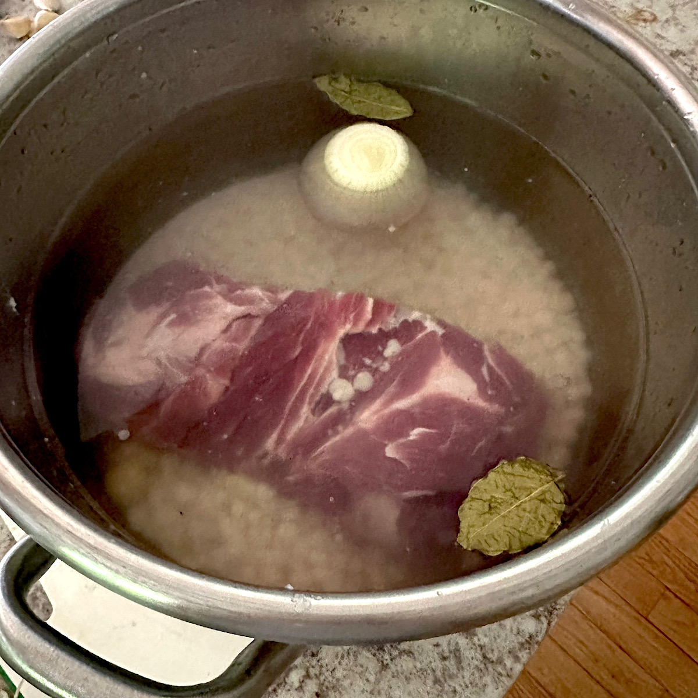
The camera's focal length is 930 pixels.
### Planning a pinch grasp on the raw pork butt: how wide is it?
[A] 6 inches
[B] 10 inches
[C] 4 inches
[C]

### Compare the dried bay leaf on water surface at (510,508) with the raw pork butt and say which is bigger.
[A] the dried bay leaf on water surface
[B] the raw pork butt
[B]

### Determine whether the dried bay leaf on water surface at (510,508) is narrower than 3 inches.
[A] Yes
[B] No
[A]

